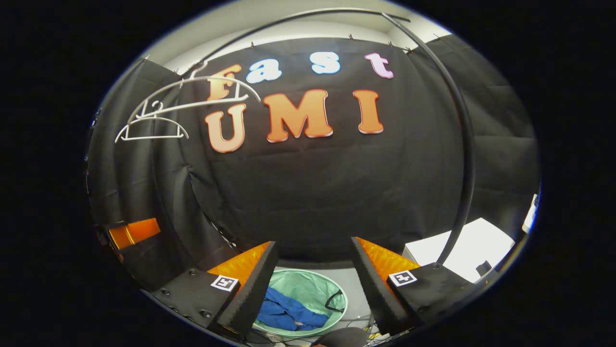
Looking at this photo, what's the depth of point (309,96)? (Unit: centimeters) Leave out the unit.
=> 79.3
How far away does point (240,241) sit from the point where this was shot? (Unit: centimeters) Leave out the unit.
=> 107.1
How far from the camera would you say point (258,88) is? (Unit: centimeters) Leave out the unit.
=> 76.8
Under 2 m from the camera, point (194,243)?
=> yes
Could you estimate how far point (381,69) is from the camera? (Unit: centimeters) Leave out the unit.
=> 75.4
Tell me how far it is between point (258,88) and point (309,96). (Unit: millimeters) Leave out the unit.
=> 325
